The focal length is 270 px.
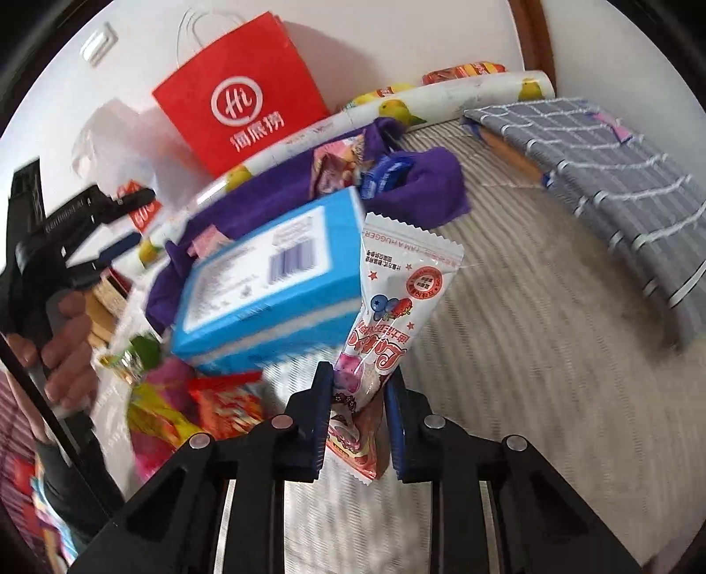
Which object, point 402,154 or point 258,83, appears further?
point 258,83

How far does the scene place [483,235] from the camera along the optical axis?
7.43 inches

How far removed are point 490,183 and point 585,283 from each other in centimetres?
13.6

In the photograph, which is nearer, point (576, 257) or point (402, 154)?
point (576, 257)

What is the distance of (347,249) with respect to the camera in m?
0.14

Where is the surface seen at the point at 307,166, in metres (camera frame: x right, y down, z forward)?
(-0.072, -0.189, 0.347)

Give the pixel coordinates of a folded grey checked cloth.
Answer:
(617,176)

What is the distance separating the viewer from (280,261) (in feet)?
0.51

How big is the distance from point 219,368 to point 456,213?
22.3 centimetres

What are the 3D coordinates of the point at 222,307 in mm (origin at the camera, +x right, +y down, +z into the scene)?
(-85, 4, 154)

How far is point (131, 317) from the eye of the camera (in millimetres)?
368

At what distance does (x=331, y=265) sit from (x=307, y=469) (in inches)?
3.90

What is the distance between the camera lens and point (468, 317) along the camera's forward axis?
0.16 meters

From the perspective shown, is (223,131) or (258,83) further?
(223,131)

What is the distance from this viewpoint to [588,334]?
117 mm

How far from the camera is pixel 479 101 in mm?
298

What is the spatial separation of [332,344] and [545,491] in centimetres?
14.7

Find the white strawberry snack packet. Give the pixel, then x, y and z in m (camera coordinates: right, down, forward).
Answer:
(388,318), at (0.010, 0.006, 0.091)

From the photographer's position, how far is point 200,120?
31.0 centimetres

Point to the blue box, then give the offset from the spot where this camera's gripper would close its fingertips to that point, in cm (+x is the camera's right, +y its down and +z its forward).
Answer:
(268, 282), offset (-5.3, -4.7, 2.0)
